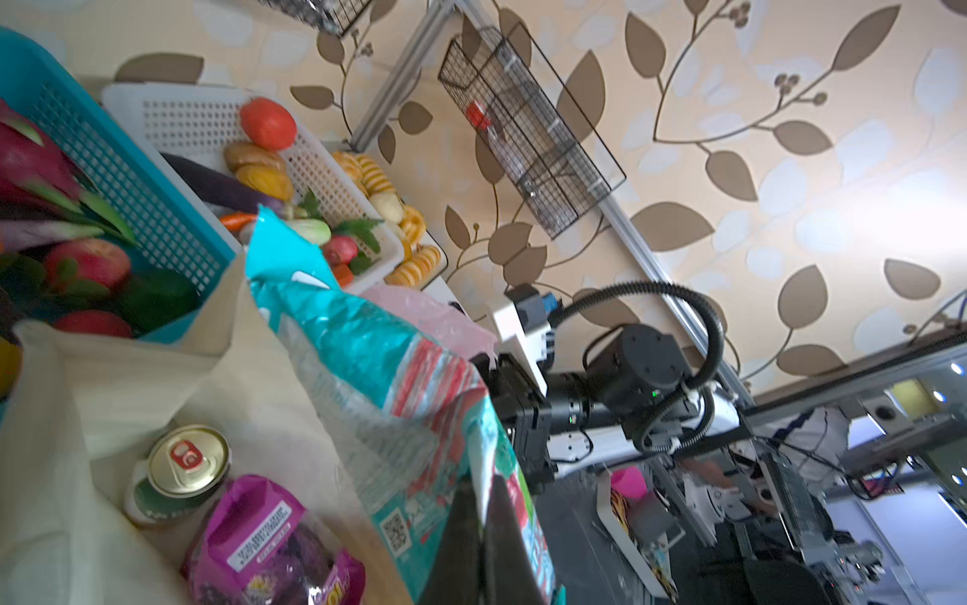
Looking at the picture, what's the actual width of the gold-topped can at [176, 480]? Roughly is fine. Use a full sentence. The physical width of the gold-topped can at [176, 480] comes out to 6 cm.
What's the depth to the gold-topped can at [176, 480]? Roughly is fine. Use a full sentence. The camera is separated from the gold-topped can at [176, 480] by 27 cm.
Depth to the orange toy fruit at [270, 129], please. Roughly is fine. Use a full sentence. The distance between the lens and the orange toy fruit at [270, 129] is 54 cm.
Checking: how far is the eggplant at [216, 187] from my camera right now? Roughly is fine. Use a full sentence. The distance from the camera to the eggplant at [216, 187] is 49 cm.
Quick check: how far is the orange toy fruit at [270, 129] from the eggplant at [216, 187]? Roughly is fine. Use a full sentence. Measured in 3D, the distance from the orange toy fruit at [270, 129] to the eggplant at [216, 187] is 13 cm.
